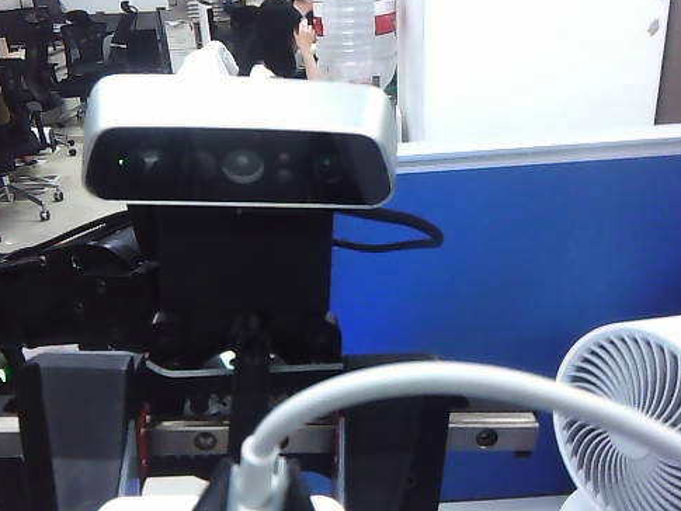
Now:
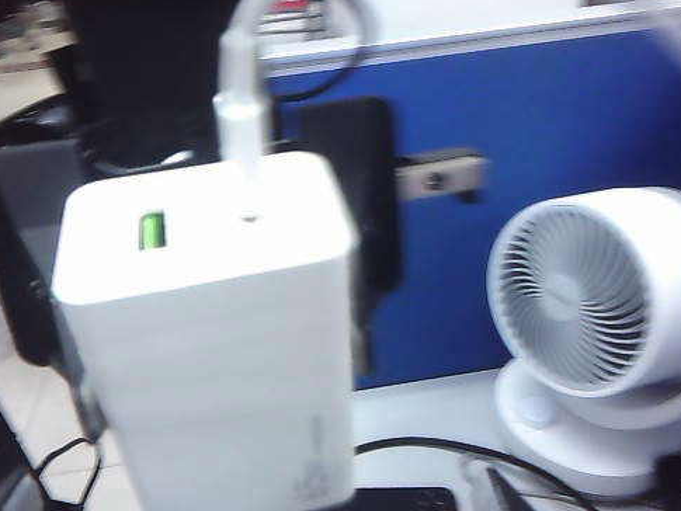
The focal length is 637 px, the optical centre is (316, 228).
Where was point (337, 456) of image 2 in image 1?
out of view
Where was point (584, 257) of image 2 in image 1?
[658, 390]
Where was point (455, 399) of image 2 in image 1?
out of view
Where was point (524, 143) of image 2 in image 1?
[592, 259]
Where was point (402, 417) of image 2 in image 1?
out of view
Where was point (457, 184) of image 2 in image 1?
moved
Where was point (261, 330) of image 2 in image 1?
out of view
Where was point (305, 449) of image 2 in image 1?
out of view
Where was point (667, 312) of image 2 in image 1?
out of view
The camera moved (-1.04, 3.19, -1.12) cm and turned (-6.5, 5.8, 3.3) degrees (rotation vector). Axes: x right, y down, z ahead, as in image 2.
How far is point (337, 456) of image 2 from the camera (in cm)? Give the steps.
In image 1: out of view, so can't triangulate
Estimated depth ~ 12.8 cm
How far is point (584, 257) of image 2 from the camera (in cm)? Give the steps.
In image 1: (658, 390)
Lens distortion: small
Without the rotation = (658, 390) rotated by (6.5, -5.8, -3.3) degrees = (579, 292)
Shift in y = 292 - 257 = 35 px
Pixels from centre = 292 - 228 = 64 px
Depth = (focal length * move down - pixels from centre * move ahead) / shift = (637 * 3.19 - 64 * (-1.12)) / 35 = (2032.03 - (-71.68)) / 35 = 2103.71 / 35 = 60.1 cm
